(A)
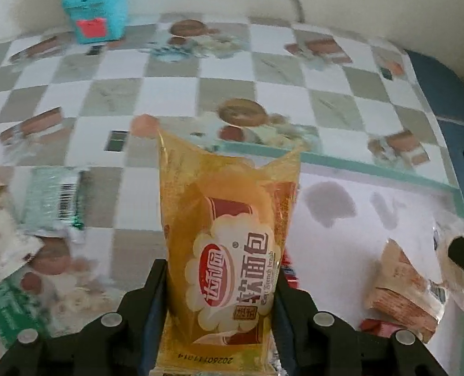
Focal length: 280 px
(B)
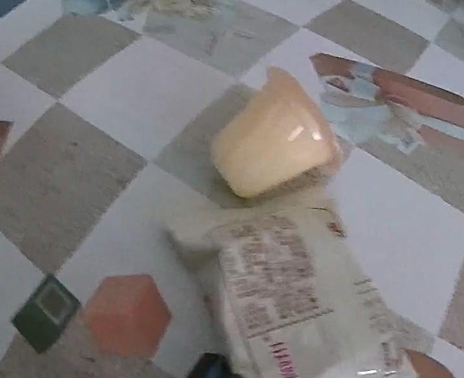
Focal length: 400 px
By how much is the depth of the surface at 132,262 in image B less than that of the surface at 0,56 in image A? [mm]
173 mm
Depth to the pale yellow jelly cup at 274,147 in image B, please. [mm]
Approx. 134 mm
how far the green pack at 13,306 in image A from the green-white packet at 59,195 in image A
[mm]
Approx. 104 mm
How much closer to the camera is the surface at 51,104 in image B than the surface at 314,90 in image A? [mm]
144 mm
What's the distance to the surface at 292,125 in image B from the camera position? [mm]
Approx. 132 mm
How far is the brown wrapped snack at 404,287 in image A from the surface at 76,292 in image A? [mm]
Approx. 274 mm
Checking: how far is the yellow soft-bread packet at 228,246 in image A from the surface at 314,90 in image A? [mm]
Approx. 293 mm
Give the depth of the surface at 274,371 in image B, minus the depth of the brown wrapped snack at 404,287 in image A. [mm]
-93 mm
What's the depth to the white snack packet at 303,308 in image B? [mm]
Approx. 111 mm
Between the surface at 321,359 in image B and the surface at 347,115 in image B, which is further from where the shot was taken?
The surface at 347,115 in image B
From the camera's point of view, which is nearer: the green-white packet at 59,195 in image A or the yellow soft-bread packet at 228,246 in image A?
The yellow soft-bread packet
